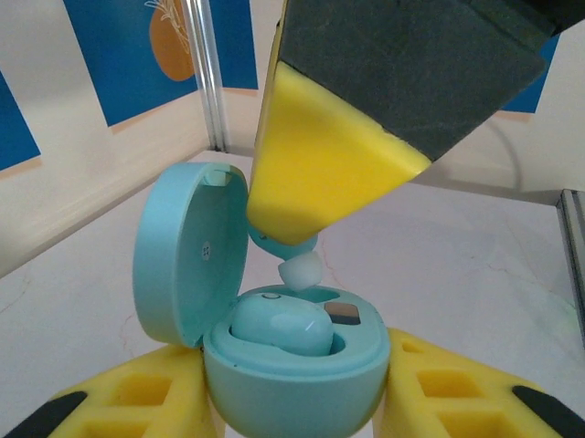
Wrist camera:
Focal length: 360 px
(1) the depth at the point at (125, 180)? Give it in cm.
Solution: 69.4 centimeters.
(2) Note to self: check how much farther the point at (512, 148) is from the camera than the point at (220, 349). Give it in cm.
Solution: 55.5 centimeters.
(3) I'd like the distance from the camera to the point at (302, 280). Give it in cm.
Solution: 9.4 centimeters.
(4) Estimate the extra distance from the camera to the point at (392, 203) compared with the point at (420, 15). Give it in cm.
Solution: 54.0 centimeters.
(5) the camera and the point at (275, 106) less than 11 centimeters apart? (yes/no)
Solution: Yes.
